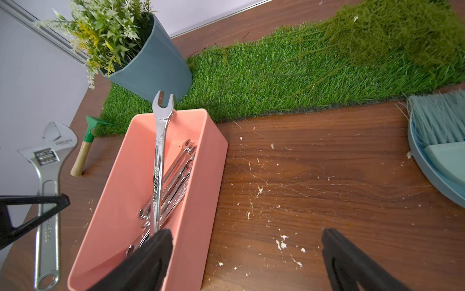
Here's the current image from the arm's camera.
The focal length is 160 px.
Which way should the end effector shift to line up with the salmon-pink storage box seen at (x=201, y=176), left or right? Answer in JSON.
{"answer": "left"}
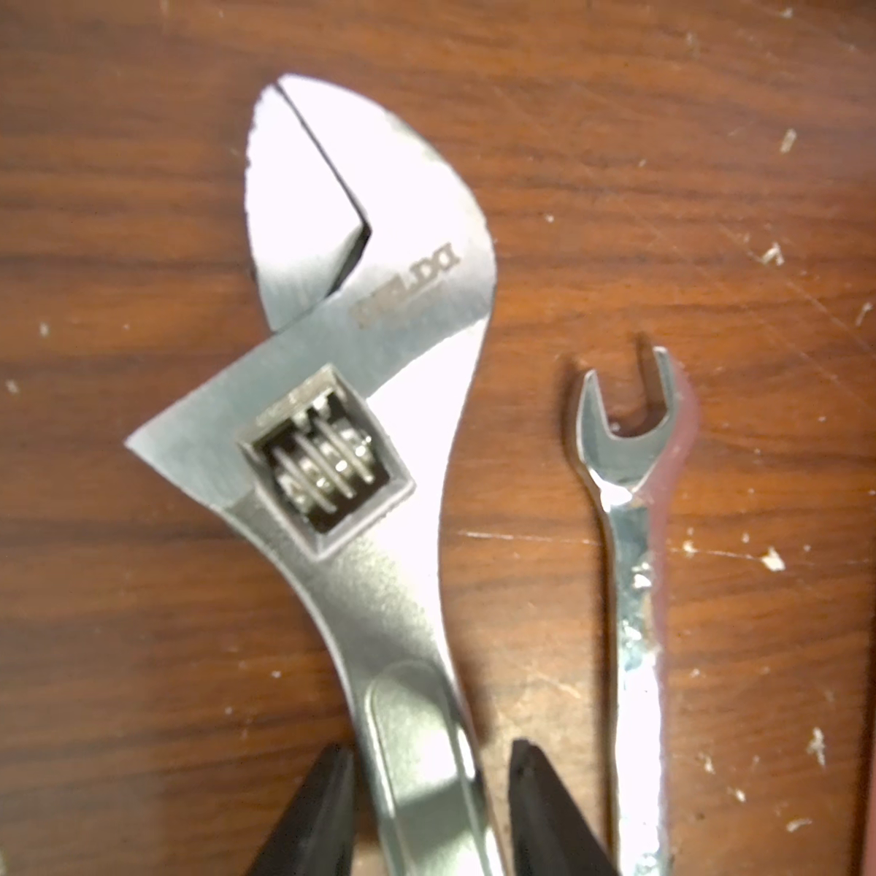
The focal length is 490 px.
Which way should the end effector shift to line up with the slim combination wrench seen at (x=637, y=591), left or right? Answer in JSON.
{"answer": "right"}
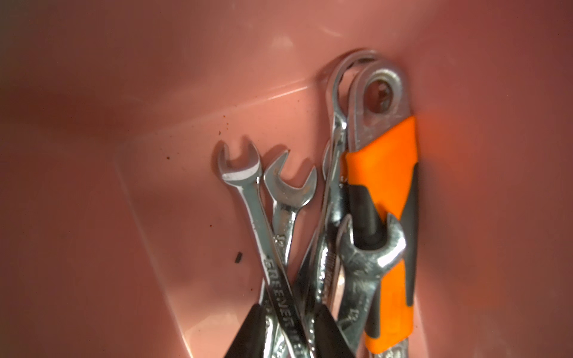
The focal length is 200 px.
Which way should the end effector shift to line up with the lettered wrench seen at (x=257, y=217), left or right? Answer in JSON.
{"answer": "left"}
